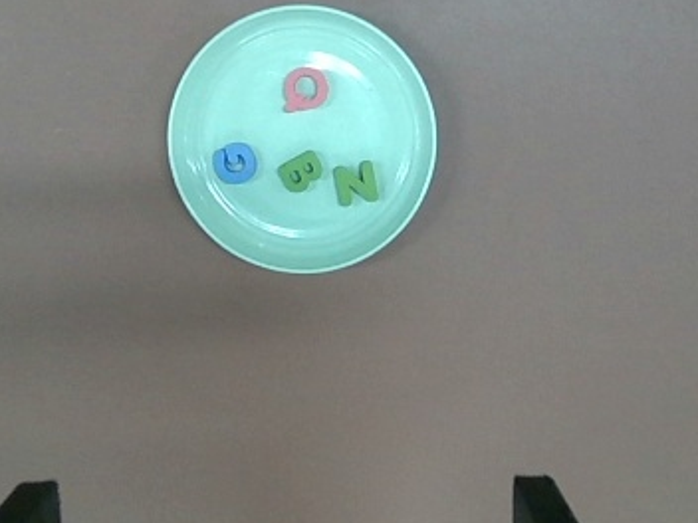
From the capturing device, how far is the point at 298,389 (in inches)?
25.09

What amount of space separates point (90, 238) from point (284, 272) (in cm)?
15.7

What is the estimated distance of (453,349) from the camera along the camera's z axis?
2.056ft

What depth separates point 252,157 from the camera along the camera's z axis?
581 millimetres

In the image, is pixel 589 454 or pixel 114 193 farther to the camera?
pixel 589 454

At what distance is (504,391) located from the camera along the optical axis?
635mm

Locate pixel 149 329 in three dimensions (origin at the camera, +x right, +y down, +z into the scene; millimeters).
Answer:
(-162, 55, 625)

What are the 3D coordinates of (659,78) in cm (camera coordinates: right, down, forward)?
(23.3, -13.8, 56.9)

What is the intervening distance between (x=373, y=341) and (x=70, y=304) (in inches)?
9.74

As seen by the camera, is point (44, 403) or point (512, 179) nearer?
point (512, 179)

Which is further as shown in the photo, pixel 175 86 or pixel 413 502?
pixel 413 502

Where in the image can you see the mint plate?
[351, 82]

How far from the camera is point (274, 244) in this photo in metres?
0.593

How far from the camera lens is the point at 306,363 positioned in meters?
0.631

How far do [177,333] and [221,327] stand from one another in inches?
1.43

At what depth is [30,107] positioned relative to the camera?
1.905 feet

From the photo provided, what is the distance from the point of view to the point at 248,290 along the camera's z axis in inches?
24.24

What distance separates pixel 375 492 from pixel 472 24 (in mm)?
390
